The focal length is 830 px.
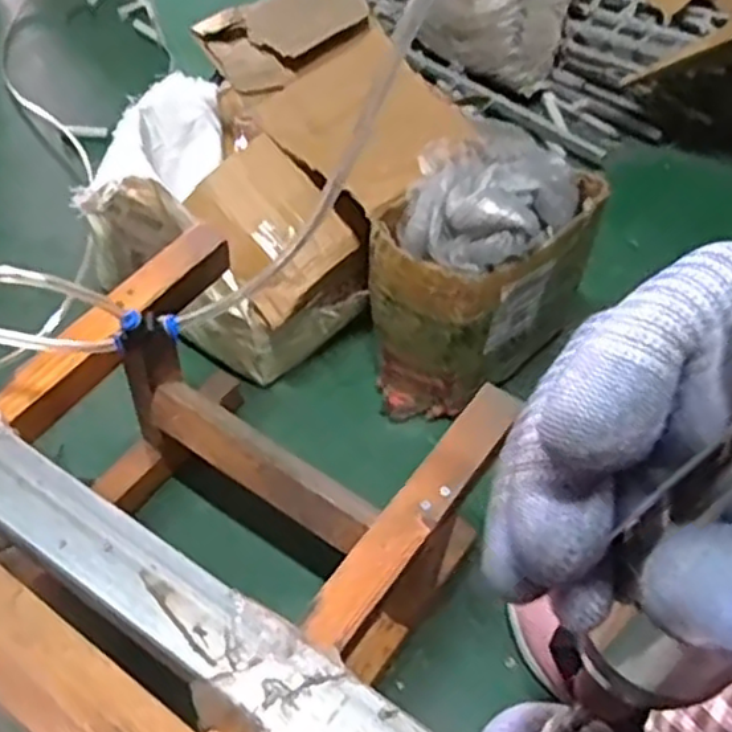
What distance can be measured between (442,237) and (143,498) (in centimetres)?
40.8

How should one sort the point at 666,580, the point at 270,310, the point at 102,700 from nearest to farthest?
the point at 666,580 < the point at 102,700 < the point at 270,310

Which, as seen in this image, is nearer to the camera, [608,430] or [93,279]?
[608,430]

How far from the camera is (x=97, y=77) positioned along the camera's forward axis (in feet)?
4.567

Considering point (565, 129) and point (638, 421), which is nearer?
point (638, 421)

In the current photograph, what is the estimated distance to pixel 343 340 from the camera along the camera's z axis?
103.2 centimetres

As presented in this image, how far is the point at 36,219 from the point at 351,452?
23.97 inches

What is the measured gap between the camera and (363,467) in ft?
3.008

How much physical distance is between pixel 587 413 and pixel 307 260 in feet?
2.578

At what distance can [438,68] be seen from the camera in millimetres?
1338

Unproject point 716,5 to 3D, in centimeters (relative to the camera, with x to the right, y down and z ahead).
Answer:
(53.2, -54.4, 137.8)

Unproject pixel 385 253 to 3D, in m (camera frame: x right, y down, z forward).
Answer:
(0.019, -0.111, 0.852)

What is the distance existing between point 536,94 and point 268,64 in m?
0.508

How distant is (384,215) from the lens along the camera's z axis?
2.893 feet

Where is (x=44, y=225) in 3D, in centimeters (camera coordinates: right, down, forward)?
(-46.0, -19.9, 118.5)

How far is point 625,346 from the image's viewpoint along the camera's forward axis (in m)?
0.151

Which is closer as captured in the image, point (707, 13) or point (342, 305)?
point (342, 305)

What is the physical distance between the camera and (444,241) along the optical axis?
2.773 feet

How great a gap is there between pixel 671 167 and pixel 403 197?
1.675 ft

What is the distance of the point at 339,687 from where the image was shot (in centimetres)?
47.8

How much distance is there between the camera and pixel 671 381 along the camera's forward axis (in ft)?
0.482

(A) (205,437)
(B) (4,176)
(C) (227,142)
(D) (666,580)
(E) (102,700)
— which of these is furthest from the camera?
(B) (4,176)

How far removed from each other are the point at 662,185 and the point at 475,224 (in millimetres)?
492
